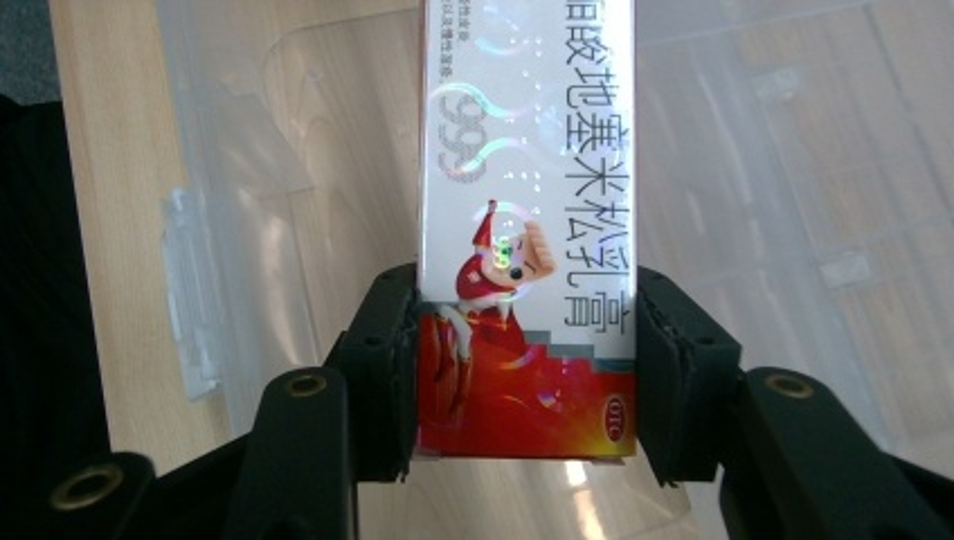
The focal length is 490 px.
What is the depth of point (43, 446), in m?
0.278
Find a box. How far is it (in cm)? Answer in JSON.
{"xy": [527, 163], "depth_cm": 9.2}
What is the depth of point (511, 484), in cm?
24.1
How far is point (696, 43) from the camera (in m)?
0.292
